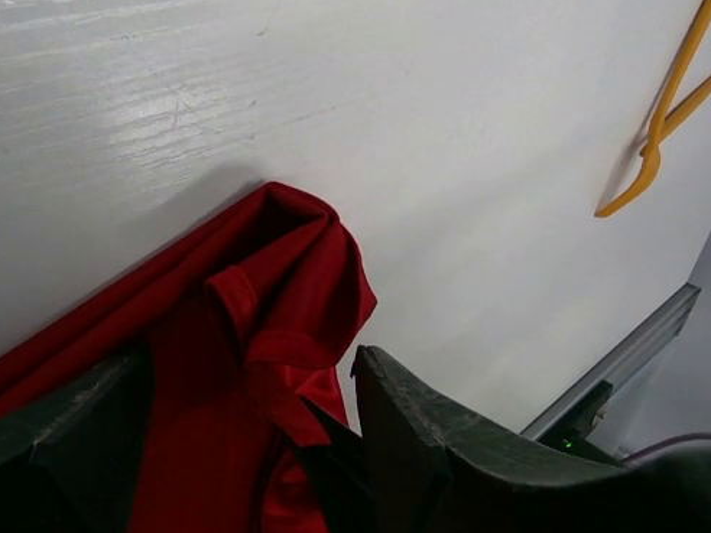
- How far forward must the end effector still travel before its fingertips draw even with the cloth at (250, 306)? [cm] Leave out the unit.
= 0.6
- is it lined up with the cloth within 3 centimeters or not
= yep
